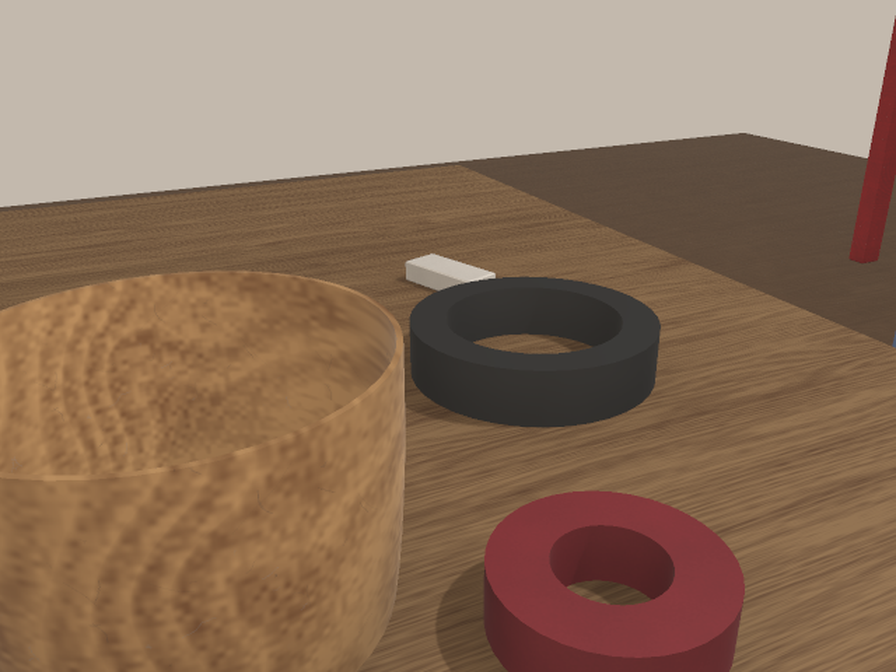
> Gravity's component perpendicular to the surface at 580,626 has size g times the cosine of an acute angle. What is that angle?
0 deg
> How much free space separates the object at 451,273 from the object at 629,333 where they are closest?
0.03 m
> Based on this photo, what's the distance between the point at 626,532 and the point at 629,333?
0.13 m
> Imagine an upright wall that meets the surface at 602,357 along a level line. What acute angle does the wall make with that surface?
89 deg
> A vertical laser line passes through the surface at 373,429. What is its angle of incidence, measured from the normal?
90 deg
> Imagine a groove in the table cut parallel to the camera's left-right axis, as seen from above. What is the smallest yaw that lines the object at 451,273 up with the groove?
46 deg
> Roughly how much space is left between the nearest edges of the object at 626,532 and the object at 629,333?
0.07 m
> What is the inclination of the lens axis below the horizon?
23 deg
